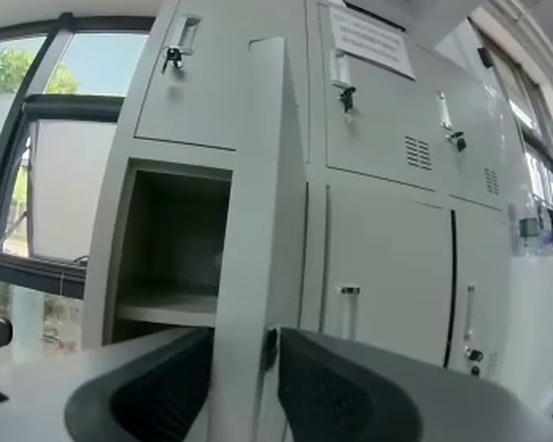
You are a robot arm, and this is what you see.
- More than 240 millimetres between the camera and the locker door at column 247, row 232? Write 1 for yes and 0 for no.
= 0
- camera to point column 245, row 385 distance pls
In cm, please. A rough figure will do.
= 10
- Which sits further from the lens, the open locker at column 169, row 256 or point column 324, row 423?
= open locker at column 169, row 256
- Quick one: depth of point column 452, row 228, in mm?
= 439
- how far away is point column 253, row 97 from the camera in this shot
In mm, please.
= 111
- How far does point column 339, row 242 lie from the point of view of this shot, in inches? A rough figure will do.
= 14
